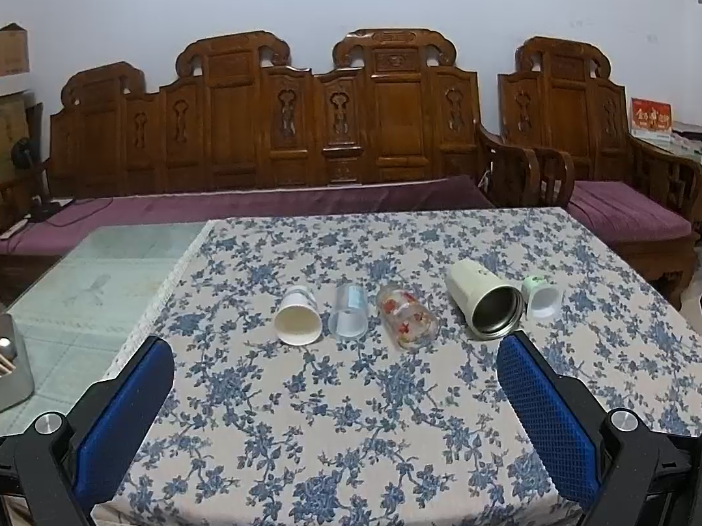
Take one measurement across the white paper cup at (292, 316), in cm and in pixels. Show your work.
Physical size: about 6.7 cm
Opposite edges: (273, 321), (318, 311)
Size in pixels = sqrt((318 - 273)^2 + (321 - 311)^2) = 46 px
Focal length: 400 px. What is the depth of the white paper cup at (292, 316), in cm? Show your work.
Depth = focal length * physical size / size in pixels = 400 * 6.7 / 46 = 58.3 cm
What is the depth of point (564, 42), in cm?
148.0
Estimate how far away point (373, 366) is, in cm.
53.0
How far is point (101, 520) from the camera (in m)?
0.314
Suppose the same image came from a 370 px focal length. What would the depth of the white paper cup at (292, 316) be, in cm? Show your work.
Depth = focal length * physical size / size in pixels = 370 * 6.7 / 46 = 53.9 cm
